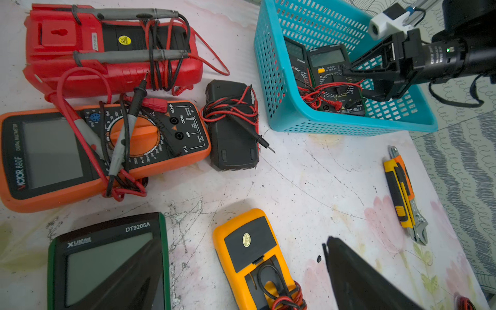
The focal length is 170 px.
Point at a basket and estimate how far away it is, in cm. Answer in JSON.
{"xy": [319, 23], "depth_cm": 36.7}
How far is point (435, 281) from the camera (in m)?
0.346
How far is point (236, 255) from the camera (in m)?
0.185
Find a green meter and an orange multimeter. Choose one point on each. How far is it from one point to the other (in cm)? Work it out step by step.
Green meter: pixel (109, 260), depth ≈ 15.2 cm
Orange multimeter: pixel (245, 241), depth ≈ 19.4 cm
Difference across the image ≈ 11.9 cm
Depth difference = 19.4 − 15.2 = 4.2 cm
Distance = √(difference across the image² + depth difference²) = √(11.9² + 4.2²) = 12.6 cm
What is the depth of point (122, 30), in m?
0.203
